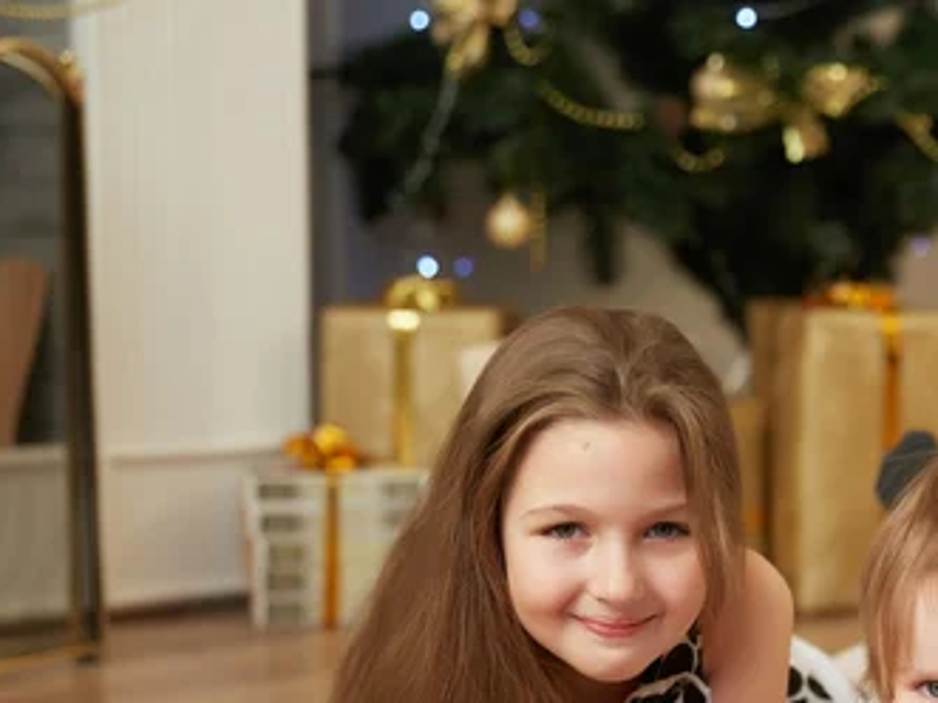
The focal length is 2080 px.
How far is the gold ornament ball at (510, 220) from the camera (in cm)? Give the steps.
Endpoints: (509, 192), (509, 249)
Physical size ≈ 8.1 cm
Size in pixels = 249 − 192 = 57 px
Depth = focal length × physical size ÷ size in pixels = 2080 × 8.1 ÷ 57 = 295.6 cm
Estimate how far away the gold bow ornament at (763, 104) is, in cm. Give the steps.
Endpoints: (693, 77), (876, 90)
Physical size ≈ 25.1 cm
Size in pixels = √((876 − 693)² + (90 − 77)²) = 183 px
Depth = focal length × physical size ÷ size in pixels = 2080 × 25.1 ÷ 183 = 285.3 cm
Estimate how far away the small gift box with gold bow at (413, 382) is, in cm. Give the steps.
Endpoints: (448, 280), (354, 443)
Physical size ≈ 26.4 cm
Size in pixels = √((448 − 354)² + (443 − 280)²) = 188 px
Depth = focal length × physical size ÷ size in pixels = 2080 × 26.4 ÷ 188 = 292.1 cm
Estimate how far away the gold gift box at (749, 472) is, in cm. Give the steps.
Endpoints: (745, 393), (763, 551)
Physical size ≈ 22.8 cm
Size in pixels = √((763 − 745)² + (551 − 393)²) = 159 px
Depth = focal length × physical size ÷ size in pixels = 2080 × 22.8 ÷ 159 = 298.3 cm
